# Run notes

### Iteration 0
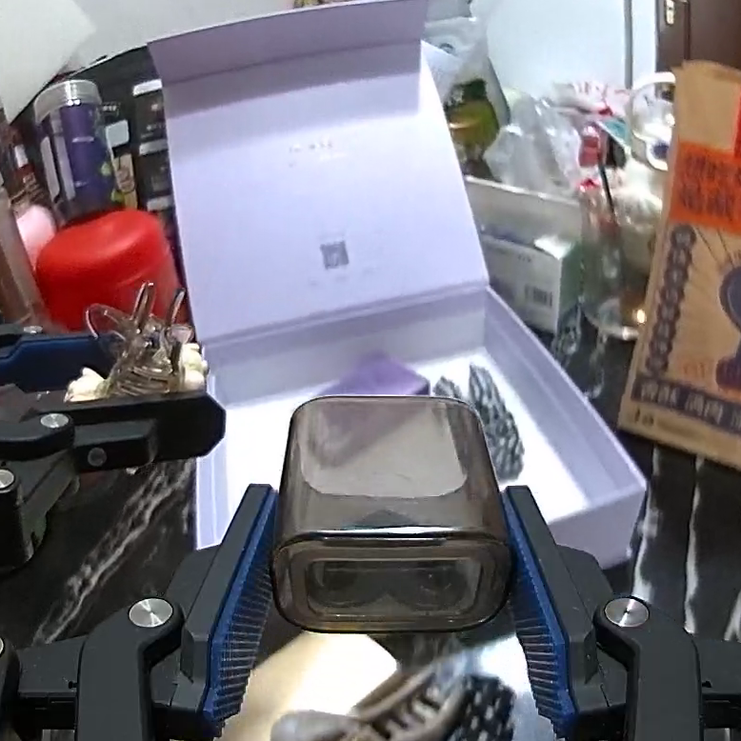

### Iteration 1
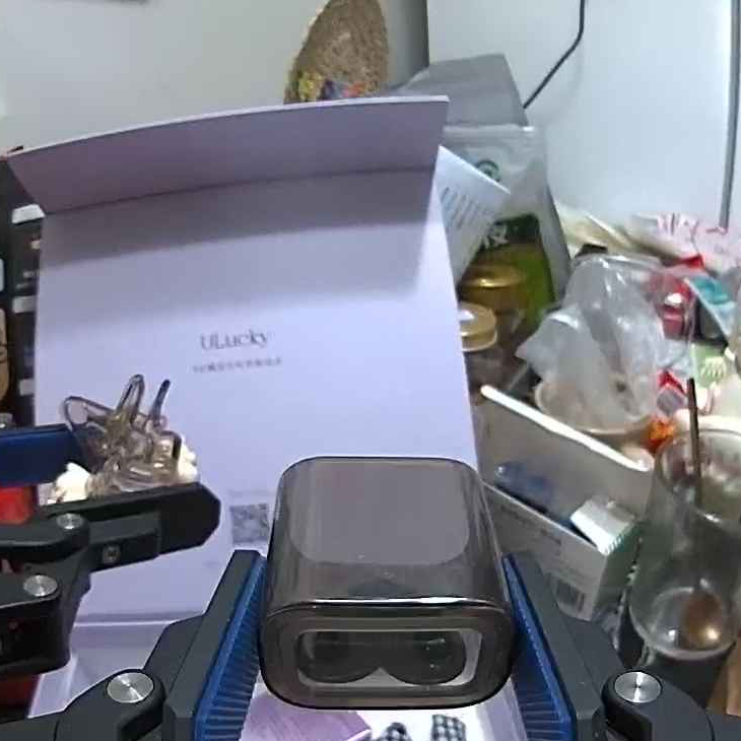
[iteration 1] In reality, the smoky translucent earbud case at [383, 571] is 4.1 cm wide.
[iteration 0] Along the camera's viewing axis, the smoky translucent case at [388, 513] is 10.2 cm out.
